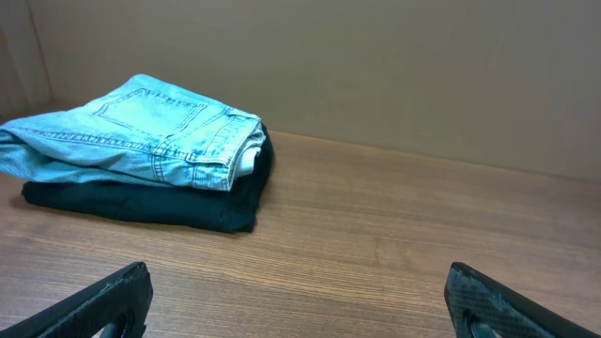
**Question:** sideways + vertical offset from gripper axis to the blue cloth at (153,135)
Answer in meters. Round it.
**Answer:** Left: 0.18 meters, down: 0.05 meters

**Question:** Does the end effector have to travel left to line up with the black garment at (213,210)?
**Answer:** Yep

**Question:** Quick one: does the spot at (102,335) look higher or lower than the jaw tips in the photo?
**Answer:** Lower

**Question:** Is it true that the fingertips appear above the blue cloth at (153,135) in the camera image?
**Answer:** Nope

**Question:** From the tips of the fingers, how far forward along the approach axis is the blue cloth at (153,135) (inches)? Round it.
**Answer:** 11 inches

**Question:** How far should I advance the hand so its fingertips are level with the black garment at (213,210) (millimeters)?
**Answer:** 218 millimeters

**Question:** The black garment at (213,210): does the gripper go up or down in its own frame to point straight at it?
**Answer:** Down

